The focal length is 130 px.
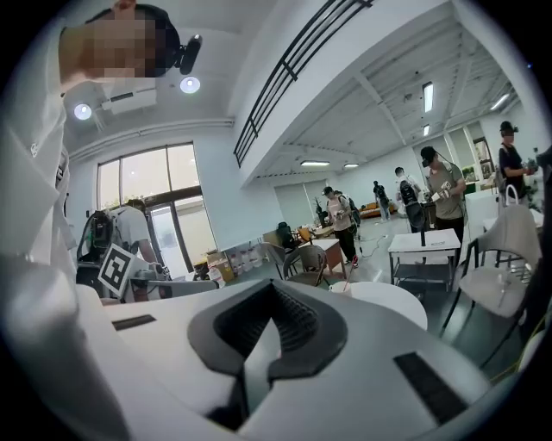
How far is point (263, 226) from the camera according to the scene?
14.385ft

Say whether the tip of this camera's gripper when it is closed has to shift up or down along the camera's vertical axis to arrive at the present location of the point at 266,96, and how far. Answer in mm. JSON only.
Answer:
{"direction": "up", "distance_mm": 2340}

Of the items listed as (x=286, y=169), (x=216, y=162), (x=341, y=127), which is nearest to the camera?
(x=341, y=127)

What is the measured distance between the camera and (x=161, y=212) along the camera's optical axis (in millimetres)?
3178

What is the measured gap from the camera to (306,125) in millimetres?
2202

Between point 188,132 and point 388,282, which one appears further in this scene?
point 188,132

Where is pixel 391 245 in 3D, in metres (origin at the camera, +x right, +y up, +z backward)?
(1.236, -0.313, -1.093)

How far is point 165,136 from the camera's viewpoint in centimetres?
298.5

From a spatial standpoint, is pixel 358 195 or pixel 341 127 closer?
pixel 341 127

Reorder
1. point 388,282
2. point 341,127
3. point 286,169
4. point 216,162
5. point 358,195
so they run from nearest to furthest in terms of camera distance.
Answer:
point 388,282, point 341,127, point 216,162, point 286,169, point 358,195

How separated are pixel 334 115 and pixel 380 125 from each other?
167.9cm

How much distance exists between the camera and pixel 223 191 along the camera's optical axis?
3953 mm

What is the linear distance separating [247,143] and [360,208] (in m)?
5.300

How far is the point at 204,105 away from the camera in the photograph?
2.989 meters

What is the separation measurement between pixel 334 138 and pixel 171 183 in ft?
15.888

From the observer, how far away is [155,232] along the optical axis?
3008mm

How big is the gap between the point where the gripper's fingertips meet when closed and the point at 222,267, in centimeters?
321.8

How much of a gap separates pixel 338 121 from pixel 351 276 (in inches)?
122.64

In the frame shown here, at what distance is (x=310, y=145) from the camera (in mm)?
3134

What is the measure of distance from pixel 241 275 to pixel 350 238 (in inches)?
107.92

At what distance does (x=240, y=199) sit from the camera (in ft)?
13.691

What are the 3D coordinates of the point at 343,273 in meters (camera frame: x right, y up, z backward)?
(1.211, -1.003, -2.023)

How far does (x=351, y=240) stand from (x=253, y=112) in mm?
3583

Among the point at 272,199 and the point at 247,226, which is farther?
the point at 272,199

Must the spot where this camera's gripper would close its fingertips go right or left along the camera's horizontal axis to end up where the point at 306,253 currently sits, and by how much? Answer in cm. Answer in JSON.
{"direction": "right", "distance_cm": 40.3}

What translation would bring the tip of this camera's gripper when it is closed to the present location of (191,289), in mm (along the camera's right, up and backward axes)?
(-115, -56, -52)

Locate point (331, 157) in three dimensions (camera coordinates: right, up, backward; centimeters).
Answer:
(197.2, 205.6, -407.3)
